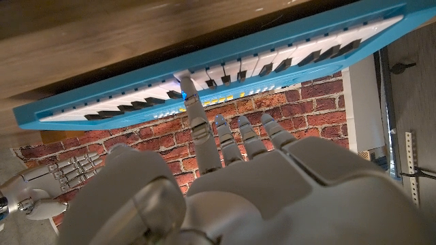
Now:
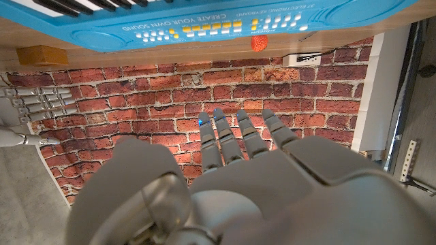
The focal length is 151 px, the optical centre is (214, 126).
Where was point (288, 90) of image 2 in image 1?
[279, 113]
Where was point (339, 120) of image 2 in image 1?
[332, 131]
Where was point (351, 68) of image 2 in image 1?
[329, 84]
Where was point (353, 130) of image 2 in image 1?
[347, 137]
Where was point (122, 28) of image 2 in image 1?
[144, 115]
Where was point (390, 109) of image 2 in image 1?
[377, 108]
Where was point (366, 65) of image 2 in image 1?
[341, 80]
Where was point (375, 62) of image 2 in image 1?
[348, 76]
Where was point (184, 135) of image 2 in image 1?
[192, 173]
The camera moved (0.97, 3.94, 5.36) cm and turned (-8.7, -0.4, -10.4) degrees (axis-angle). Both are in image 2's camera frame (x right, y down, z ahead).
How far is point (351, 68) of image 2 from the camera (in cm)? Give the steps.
In image 1: (329, 84)
Lens distortion: small, but non-square pixels can throw off triangulation
Depth ≈ 67.4 cm
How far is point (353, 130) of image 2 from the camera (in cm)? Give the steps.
In image 1: (347, 137)
Lens distortion: small
With the camera's turn undone = (347, 137) rotated by (8.7, 0.4, 10.4) degrees = (345, 138)
Shift in x = 345 − 353 = -8 px, too small to triangulate
Depth ≈ 72.8 cm
